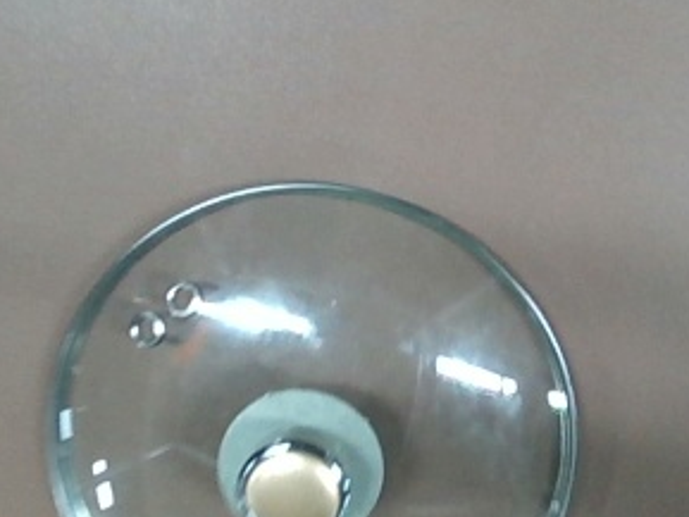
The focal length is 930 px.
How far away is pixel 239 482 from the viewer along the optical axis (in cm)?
38.3

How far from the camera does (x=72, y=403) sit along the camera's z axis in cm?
43.0

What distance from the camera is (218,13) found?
0.397 m

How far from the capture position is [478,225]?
407mm

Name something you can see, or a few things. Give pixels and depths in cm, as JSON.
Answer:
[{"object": "lid", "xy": [420, 396], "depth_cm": 42.1}]

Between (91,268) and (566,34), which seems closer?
(566,34)

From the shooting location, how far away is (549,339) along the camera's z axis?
410mm

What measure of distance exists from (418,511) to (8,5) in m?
0.291

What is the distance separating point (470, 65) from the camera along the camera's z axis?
395 mm

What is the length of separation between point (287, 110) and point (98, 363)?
14.5 cm

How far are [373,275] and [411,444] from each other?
8.1cm

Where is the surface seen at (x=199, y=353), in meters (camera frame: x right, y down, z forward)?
(-0.066, 0.043, 0.423)

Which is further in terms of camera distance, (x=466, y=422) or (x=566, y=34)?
(x=466, y=422)

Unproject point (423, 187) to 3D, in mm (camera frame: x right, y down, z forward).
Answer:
(35, -31, 405)

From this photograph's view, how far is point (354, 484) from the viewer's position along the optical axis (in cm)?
39.0

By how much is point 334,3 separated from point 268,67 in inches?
1.56

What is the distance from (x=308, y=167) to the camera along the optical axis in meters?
0.406
